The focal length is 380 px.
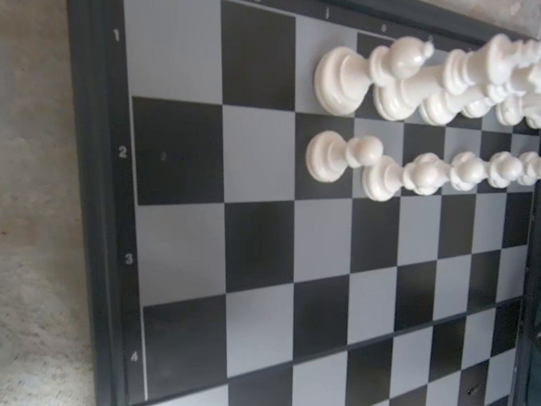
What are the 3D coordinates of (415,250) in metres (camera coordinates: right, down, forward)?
(0.064, 0.022, 0.179)

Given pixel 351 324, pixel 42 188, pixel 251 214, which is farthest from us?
pixel 351 324

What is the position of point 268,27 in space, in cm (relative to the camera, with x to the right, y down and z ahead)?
(-0.2, -5.2, 13.1)

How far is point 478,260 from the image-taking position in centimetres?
20.9

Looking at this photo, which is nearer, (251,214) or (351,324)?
(251,214)

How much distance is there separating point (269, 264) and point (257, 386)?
4.2 centimetres

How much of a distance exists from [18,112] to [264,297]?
9.5 centimetres

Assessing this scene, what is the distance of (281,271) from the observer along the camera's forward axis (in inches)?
5.40

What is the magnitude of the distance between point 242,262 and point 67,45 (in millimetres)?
82

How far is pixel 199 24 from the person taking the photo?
0.117 meters

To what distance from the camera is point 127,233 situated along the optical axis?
0.102 m

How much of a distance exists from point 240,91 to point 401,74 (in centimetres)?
5.0

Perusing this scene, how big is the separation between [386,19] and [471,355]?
0.164 metres

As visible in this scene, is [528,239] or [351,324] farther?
[528,239]

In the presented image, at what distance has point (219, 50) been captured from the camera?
0.121 meters

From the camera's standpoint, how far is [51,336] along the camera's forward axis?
10.6 centimetres

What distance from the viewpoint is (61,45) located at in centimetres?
11.0

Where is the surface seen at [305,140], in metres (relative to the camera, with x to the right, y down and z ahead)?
(0.011, -0.019, 0.141)

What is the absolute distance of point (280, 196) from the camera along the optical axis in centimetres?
13.6

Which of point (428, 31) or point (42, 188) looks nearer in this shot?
point (42, 188)

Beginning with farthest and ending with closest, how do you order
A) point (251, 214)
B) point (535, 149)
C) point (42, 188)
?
point (535, 149) → point (251, 214) → point (42, 188)

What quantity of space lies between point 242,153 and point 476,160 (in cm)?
10.7

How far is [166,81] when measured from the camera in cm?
11.1
